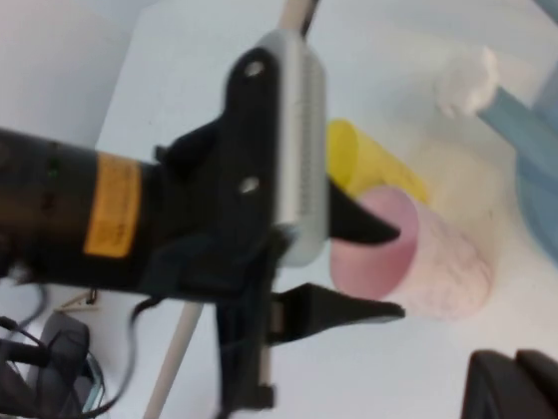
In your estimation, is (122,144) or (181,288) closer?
(181,288)

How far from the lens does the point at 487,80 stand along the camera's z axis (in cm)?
27.6

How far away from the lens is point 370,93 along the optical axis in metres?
0.559

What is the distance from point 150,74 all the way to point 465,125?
30.32 inches

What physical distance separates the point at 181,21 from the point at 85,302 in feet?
1.671

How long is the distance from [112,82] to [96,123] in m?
0.096

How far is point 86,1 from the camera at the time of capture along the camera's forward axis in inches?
48.99

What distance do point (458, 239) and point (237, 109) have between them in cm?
22.4

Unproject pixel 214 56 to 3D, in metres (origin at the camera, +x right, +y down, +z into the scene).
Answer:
(-0.096, -0.226, 0.906)

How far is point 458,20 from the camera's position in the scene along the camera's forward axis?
48.9 cm

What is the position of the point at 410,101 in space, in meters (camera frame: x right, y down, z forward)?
(0.110, -0.090, 0.512)

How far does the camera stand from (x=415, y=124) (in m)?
0.502

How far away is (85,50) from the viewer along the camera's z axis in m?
1.293

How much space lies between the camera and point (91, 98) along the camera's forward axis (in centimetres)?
132.7

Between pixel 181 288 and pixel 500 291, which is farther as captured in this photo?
pixel 500 291

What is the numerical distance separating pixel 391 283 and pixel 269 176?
0.177 metres

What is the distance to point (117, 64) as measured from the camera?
52.62 inches

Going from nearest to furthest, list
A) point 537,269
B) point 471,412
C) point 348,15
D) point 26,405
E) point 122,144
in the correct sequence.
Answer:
point 471,412 → point 537,269 → point 348,15 → point 26,405 → point 122,144

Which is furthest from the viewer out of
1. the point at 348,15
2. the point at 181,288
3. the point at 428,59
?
the point at 348,15

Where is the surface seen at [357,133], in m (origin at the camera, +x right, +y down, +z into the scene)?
(0.057, -0.055, 0.439)

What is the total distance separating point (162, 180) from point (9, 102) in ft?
3.678

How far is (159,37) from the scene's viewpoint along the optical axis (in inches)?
44.59

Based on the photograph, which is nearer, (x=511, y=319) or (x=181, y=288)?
(x=181, y=288)
